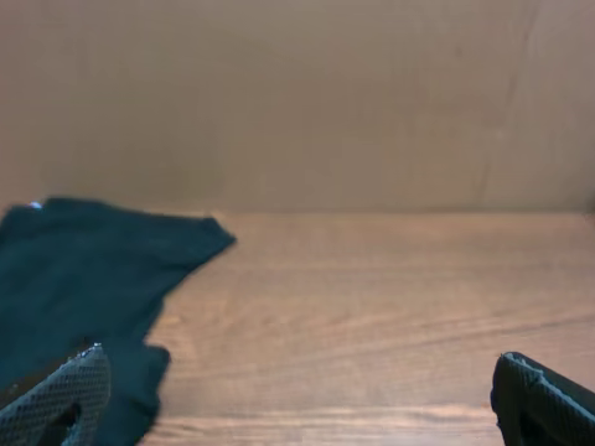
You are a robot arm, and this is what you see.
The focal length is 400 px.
Seen from the camera, the brown back wall at 303,100 lies at a depth of 565 mm.
Seen from the camera, the surface at 249,62 lies at a depth of 532 mm.
Seen from the camera, the surface at 231,110 lies at a depth of 566 mm.
Seen from the camera, the surface at 34,164 lies at a depth of 589 mm.
Seen from the camera, the surface at 570,385 lies at a depth of 73 mm.
Seen from the camera, the surface at 70,247 lies at a depth of 502 mm.
From where the picture was taken, the surface at 16,74 is about 519 mm away.
The z-distance from the camera to the surface at 560,325 is 445 mm.
